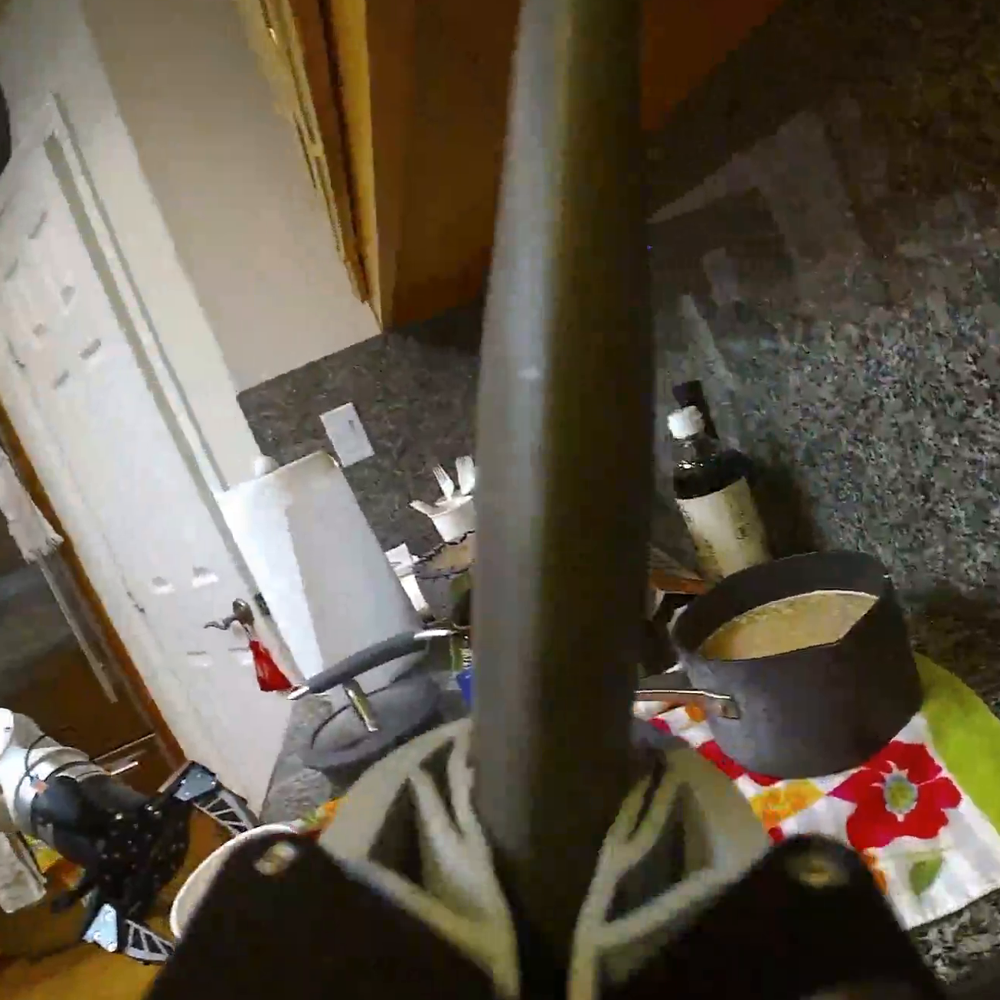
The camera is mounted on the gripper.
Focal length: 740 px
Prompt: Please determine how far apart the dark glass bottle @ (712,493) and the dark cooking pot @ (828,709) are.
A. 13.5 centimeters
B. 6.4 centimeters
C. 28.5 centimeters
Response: C

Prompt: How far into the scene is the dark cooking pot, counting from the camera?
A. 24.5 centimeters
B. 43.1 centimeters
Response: B

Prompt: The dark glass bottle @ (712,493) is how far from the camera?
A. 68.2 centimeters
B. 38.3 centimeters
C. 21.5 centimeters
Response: A

